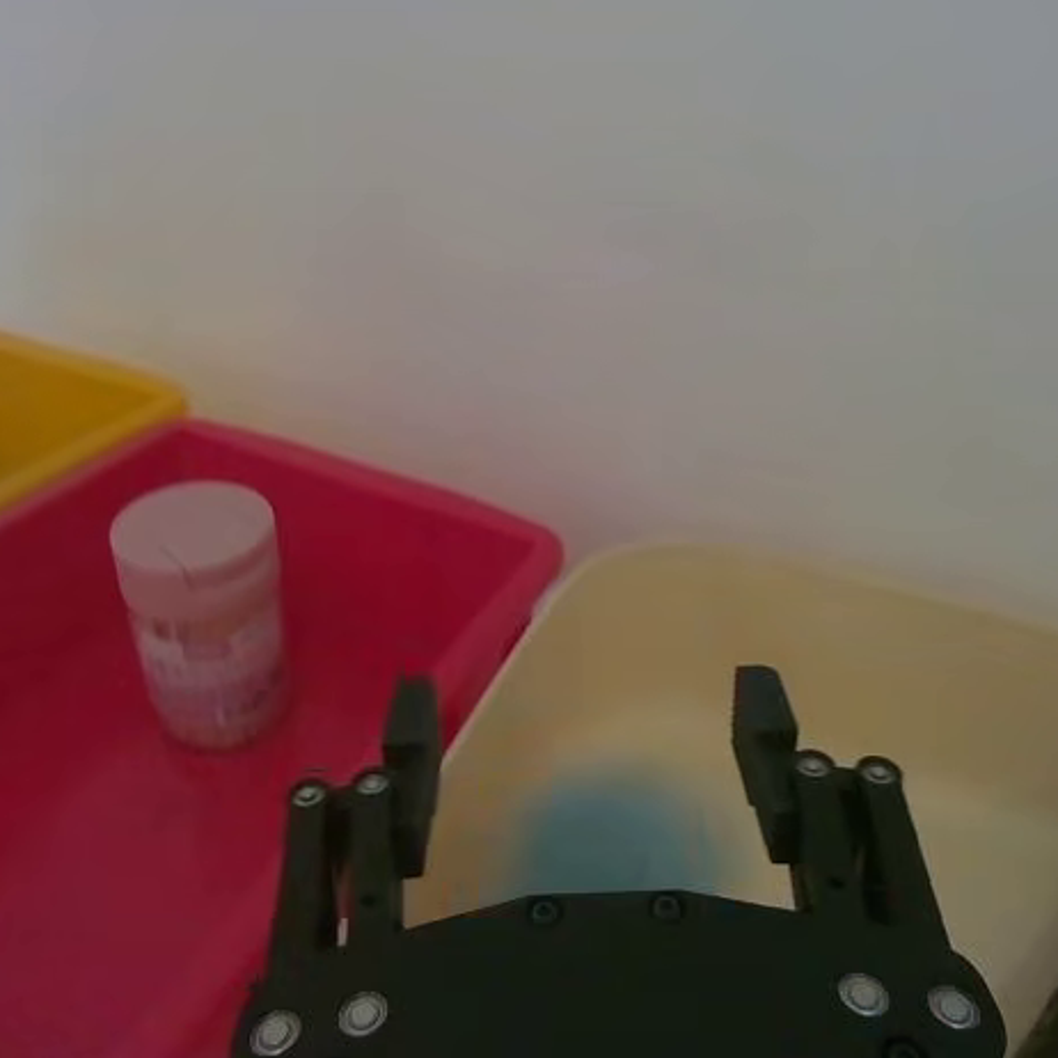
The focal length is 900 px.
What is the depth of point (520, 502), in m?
0.406
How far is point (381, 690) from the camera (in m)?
0.338
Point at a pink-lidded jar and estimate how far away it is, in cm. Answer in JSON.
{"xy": [193, 543], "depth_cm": 27.4}
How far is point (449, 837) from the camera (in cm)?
23.2
